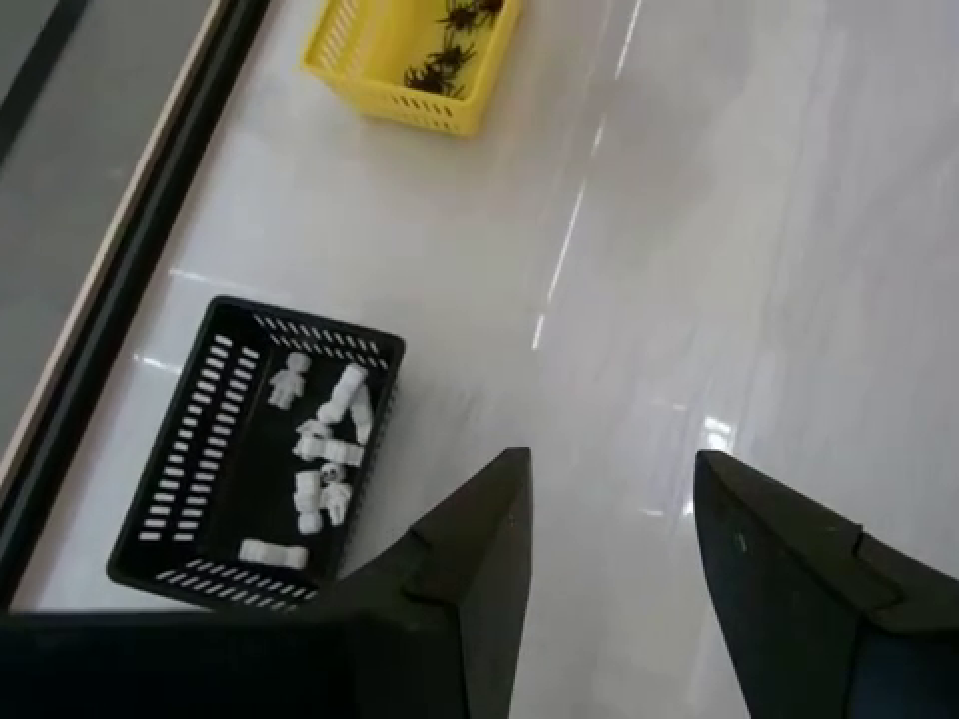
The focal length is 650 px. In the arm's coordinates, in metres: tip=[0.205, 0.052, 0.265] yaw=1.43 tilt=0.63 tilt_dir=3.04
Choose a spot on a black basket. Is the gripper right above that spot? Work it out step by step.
Black basket: pixel (216, 486)
Where the gripper would land: (592, 529)
Offset right in the image ≈ -0.216 m
Offset up in the image ≈ 0.024 m
Image right, in the arm's axes = (cos(yaw), sin(yaw)) = (cos(1.43), sin(1.43)) = (0.140, 0.990)
Image up, in the arm's axes = (-sin(yaw), cos(yaw)) = (-0.990, 0.140)
Move = offset right · image right + offset up · image up = -0.216 · (0.140, 0.990) + 0.024 · (-0.990, 0.140) = (-0.054, -0.210) m
Goal = tip + move = (0.205, 0.052) + (-0.054, -0.210) = (0.151, -0.158) m
Length of the move = √((-0.054)² + (-0.210)²) = 0.217 m
Lined up (within 0.02 m)? 0.217 ≥ 0.02, so no
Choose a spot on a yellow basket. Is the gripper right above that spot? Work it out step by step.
Yellow basket: pixel (376, 36)
Where the gripper would land: (592, 529)
Offset right in the image ≈ -0.143 m
Offset up in the image ≈ 0.329 m
Image right, in the arm's axes = (cos(yaw), sin(yaw)) = (cos(1.43), sin(1.43)) = (0.140, 0.990)
Image up, in the arm's axes = (-sin(yaw), cos(yaw)) = (-0.990, 0.140)
Move = offset right · image right + offset up · image up = -0.143 · (0.140, 0.990) + 0.329 · (-0.990, 0.140) = (-0.346, -0.096) m
Goal = tip + move = (0.205, 0.052) + (-0.346, -0.096) = (-0.141, -0.044) m
Length of the move = √((-0.346)² + (-0.096)²) = 0.359 m
Lined up (within 0.02 m)? 0.359 ≥ 0.02, so no
